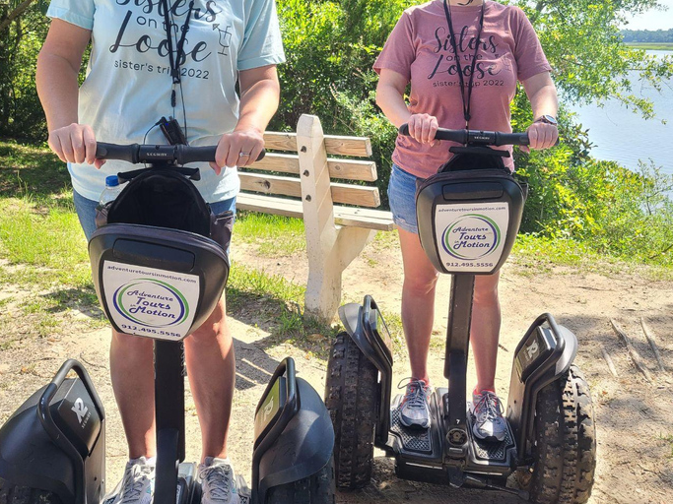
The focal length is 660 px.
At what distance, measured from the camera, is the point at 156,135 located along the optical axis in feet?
5.88

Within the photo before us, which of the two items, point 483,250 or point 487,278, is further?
point 487,278

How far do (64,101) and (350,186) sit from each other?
92.7 inches

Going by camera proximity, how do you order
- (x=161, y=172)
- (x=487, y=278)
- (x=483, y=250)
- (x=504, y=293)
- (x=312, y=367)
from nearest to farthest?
(x=161, y=172), (x=483, y=250), (x=487, y=278), (x=312, y=367), (x=504, y=293)

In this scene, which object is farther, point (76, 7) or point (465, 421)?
point (465, 421)

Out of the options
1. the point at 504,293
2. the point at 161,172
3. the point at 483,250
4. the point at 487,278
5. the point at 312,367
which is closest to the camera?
the point at 161,172

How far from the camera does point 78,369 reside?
1996mm

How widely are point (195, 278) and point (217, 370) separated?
0.60 meters

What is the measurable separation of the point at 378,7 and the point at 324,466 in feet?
20.5

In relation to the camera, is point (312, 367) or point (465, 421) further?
point (312, 367)

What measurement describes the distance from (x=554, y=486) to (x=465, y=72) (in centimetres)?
142

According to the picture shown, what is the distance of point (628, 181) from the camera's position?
8.16 m

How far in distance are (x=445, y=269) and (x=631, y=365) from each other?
6.89 ft

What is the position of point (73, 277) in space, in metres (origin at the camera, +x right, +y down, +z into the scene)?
(-1.78, 0.17, 4.45)

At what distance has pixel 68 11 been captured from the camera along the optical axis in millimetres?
1716

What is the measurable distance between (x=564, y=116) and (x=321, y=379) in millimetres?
6015

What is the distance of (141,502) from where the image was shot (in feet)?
6.08

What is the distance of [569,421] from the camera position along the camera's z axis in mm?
2178

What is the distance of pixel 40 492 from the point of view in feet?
5.53

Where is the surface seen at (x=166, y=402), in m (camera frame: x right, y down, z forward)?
(-0.44, 0.39, 1.72)

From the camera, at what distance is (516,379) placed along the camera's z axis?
242 cm

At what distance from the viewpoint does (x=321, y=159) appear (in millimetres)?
3792

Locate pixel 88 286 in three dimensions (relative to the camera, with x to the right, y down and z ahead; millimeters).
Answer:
(-1636, 231, 4334)
